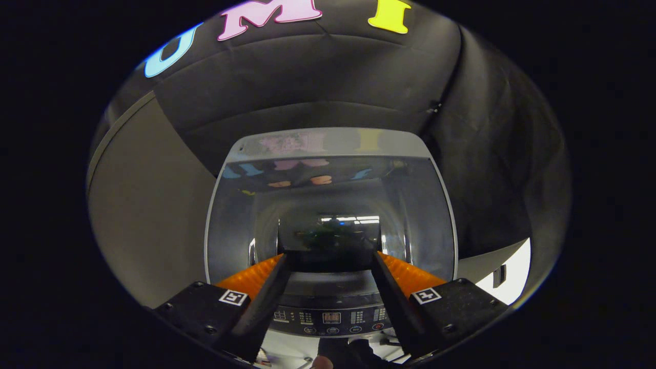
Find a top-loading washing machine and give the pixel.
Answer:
(328, 141)

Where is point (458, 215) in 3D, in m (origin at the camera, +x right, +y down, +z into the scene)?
(0.663, 0.144, 0.688)

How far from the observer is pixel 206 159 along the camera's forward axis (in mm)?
716

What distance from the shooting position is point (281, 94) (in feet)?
1.650

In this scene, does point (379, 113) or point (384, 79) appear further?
point (379, 113)

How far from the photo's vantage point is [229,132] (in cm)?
61.1

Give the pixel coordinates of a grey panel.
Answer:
[143,205]

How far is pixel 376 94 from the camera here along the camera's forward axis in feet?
1.788

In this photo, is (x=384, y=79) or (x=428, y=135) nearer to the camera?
(x=384, y=79)

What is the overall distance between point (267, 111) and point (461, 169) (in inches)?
35.16

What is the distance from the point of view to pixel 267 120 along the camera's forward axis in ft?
1.979

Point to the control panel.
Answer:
[332,318]

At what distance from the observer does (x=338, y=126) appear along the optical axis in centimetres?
69.4

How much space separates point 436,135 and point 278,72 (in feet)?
2.503

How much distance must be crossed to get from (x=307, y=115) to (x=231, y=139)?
0.375m

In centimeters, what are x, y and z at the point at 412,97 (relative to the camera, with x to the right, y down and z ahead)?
(34.9, -46.3, 55.1)

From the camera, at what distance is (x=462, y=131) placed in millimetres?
512

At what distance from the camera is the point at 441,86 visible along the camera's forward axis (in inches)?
18.46

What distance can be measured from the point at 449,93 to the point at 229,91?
89.6 cm
